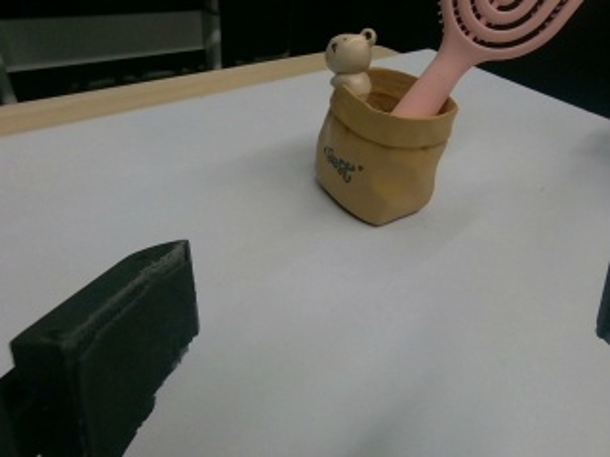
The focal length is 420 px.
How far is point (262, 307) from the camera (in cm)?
20.6
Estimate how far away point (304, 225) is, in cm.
26.1
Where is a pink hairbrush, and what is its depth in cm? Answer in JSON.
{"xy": [513, 31], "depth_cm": 23.2}
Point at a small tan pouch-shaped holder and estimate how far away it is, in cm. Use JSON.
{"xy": [378, 155], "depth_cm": 23.9}
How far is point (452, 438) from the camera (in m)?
0.171
